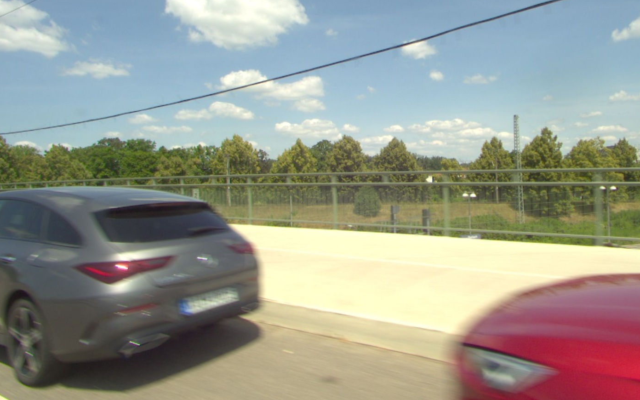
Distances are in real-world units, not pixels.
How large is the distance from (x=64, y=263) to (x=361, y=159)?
248 ft

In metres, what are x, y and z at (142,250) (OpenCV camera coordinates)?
(-1.29, 0.35, 3.45)

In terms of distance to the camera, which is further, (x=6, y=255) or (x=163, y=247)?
(x=6, y=255)

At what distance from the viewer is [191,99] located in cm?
1362

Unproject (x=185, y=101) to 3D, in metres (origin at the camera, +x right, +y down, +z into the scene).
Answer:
(-3.98, -2.81, 13.70)

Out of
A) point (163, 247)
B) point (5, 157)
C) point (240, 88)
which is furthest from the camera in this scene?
point (5, 157)

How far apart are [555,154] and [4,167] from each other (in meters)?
83.5

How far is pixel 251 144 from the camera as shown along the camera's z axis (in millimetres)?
79511

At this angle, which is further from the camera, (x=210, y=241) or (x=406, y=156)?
(x=406, y=156)

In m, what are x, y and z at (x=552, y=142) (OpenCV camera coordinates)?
(35.42, -8.41, 65.67)

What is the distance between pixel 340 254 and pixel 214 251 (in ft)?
12.3

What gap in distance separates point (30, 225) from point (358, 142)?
247ft

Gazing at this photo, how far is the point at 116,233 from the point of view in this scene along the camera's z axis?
3.53 meters

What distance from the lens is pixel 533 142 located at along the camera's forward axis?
66510 mm

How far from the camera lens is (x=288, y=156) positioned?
77090mm

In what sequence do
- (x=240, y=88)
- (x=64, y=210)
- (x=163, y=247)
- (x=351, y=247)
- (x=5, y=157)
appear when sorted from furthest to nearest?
(x=5, y=157) → (x=240, y=88) → (x=351, y=247) → (x=64, y=210) → (x=163, y=247)

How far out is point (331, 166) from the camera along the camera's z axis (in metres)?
78.9

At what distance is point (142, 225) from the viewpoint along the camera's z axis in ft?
12.4

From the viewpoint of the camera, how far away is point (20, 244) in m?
3.88

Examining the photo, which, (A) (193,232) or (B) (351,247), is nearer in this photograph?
(A) (193,232)

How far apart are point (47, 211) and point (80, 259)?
728 millimetres

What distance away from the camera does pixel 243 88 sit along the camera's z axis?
40.1ft

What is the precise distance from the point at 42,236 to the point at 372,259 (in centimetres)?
427
